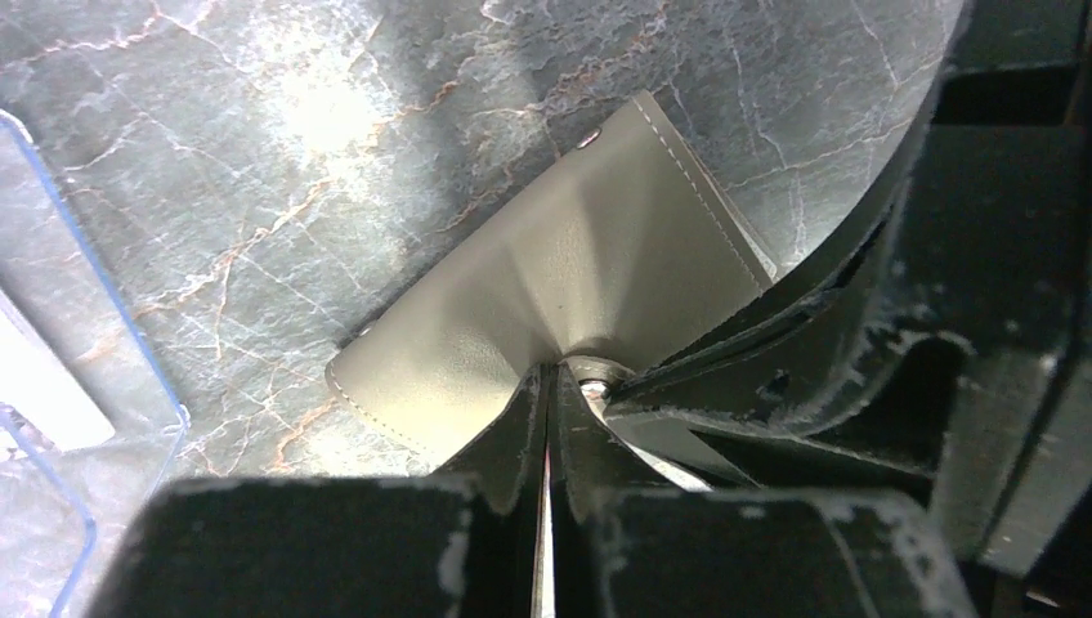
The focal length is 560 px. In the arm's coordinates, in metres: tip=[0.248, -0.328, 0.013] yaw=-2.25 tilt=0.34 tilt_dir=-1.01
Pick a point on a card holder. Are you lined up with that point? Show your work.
Card holder: pixel (567, 271)
Spot straight below the gripper: (542, 348)
Error right in the image ≈ 0.005 m
Error up in the image ≈ 0.031 m
Image right, in the arm's axes = (cos(yaw), sin(yaw)) = (cos(-2.25), sin(-2.25)) = (-0.628, -0.778)
Image up, in the arm's axes = (-sin(yaw), cos(yaw)) = (0.778, -0.628)
Move = error right × image right + error up × image up = 0.005 × (-0.628, -0.778) + 0.031 × (0.778, -0.628) = (0.021, -0.023) m
New position = tip + move = (0.248, -0.328) + (0.021, -0.023) = (0.269, -0.351) m
Length of the move = √(0.021² + (-0.023)²) = 0.031 m
Lined up (within 0.02 m)? 0.031 ≥ 0.02, so no
